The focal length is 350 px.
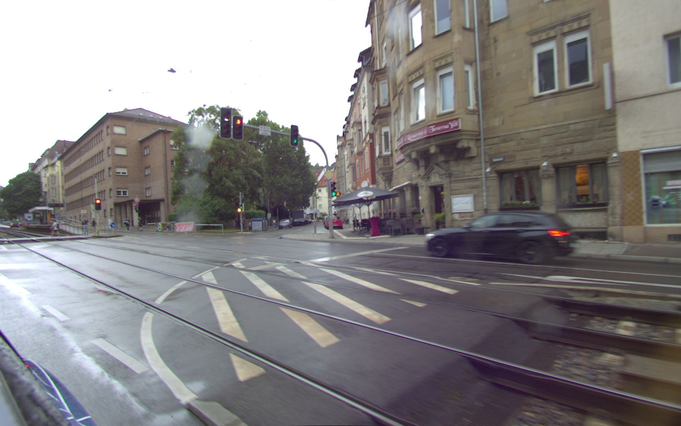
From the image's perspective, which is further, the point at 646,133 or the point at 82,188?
the point at 82,188

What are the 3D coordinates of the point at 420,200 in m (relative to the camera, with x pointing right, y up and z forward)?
(4.98, 0.65, 20.74)

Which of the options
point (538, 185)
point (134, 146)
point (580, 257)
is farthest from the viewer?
point (134, 146)

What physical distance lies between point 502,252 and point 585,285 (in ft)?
10.6

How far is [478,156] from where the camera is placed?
15683 millimetres

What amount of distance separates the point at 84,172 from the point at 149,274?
7858cm

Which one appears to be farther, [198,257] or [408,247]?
[408,247]

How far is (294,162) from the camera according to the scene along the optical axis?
70.9 m

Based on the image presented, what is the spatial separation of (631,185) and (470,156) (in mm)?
5682

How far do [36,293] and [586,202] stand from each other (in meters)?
16.7

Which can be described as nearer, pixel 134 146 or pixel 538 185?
pixel 538 185

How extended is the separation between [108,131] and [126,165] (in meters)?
6.33

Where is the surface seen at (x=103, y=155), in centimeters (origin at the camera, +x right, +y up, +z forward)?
(-3941, 928, 6010)

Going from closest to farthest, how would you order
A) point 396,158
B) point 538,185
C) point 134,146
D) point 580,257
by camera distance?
point 580,257
point 538,185
point 396,158
point 134,146

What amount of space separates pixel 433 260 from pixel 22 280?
11.2 meters

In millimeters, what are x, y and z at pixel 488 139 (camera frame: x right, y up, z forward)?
(6648, 3048, 15317)

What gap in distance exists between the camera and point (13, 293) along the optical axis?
751 cm

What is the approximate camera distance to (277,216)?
80.0 meters

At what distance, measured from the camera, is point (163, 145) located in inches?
2142

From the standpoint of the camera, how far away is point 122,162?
191 feet

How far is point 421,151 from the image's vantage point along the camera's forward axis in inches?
701

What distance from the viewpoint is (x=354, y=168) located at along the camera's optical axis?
51544mm

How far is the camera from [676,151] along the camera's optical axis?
11.4 metres
